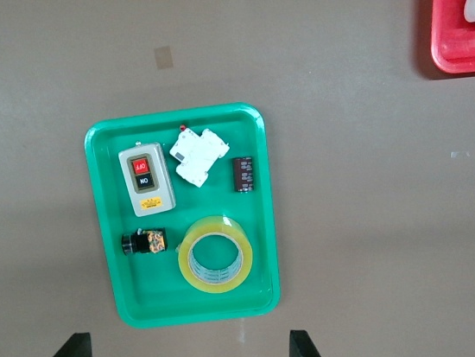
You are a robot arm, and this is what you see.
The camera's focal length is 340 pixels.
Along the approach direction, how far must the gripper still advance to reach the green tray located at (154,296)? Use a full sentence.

To be level with the green tray, the gripper must still advance 391 mm.

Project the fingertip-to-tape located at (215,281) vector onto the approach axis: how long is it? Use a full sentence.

Along where the gripper points, the separation between its tips and the tape located at (215,281) is 344 mm.

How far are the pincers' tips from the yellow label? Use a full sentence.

Right now, the yellow label is 331 mm from the gripper tips.

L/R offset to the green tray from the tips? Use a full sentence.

Compared with the fingertips, the green tray sits off to the side by 90 mm left.

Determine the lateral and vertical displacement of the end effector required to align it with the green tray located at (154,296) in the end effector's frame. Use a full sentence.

To line the gripper up with the green tray located at (154,296) in its own frame, it should move 90 mm left and 115 mm down.

